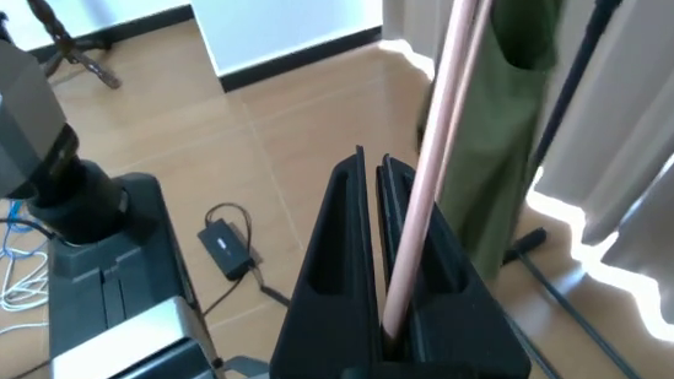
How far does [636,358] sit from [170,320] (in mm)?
1055

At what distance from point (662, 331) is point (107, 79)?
7.936ft

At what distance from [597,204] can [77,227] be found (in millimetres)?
1159

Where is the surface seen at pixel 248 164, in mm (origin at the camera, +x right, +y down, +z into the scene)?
(-340, -96, 1542)

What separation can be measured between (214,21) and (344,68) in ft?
1.932

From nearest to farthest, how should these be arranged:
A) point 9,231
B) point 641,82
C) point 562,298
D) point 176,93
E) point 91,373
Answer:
point 91,373
point 641,82
point 562,298
point 9,231
point 176,93

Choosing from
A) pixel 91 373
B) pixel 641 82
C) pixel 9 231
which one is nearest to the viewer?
pixel 91 373

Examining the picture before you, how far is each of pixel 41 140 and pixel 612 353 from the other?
1.178m

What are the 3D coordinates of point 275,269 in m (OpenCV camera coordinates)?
(-0.190, 0.248, 1.246)

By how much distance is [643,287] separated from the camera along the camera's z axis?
0.991 meters

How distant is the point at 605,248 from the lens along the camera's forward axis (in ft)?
3.488

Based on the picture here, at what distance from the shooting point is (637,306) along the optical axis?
38.93 inches

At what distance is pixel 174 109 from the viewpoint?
1841 mm

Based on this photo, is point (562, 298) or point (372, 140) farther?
point (372, 140)

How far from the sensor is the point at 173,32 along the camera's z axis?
7.453 ft

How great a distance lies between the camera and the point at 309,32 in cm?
190.4

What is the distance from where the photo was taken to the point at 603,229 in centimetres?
104.5

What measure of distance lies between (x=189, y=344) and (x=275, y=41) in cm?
169.8

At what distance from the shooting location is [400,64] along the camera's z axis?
1.730 m

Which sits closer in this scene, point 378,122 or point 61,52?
point 378,122

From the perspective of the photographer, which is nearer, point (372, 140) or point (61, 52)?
point (372, 140)

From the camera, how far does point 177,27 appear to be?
2302 millimetres

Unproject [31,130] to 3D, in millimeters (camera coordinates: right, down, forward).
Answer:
(-269, -52, 350)
